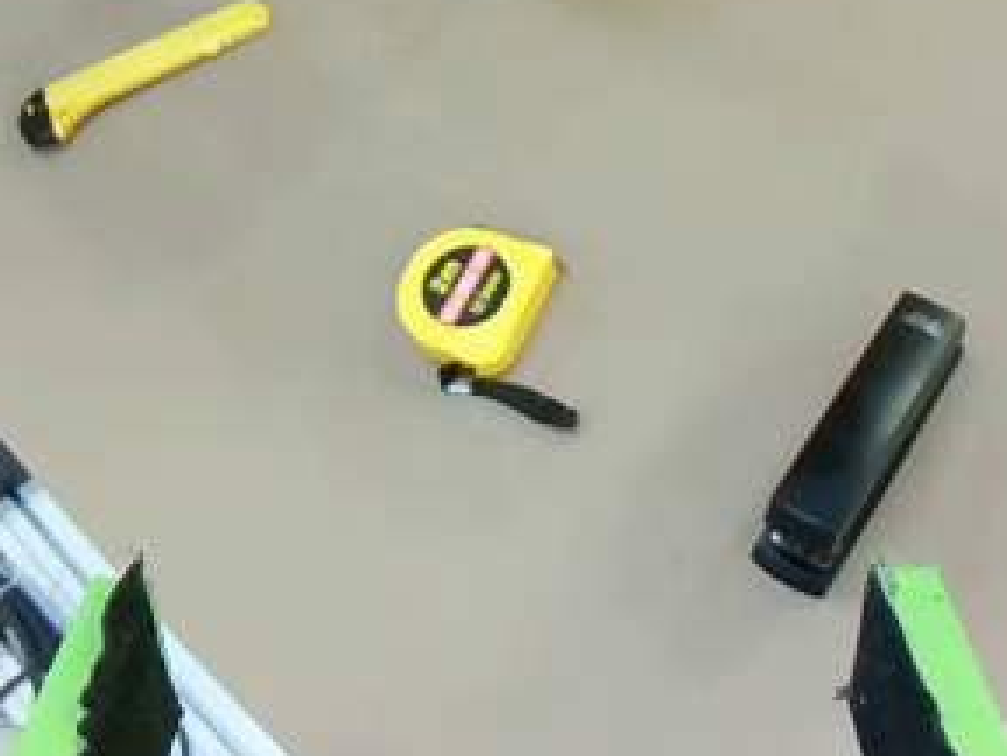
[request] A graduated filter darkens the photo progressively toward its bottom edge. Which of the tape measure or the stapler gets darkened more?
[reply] The stapler.
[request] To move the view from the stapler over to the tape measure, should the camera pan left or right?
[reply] Left.
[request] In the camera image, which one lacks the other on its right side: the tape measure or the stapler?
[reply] The stapler.
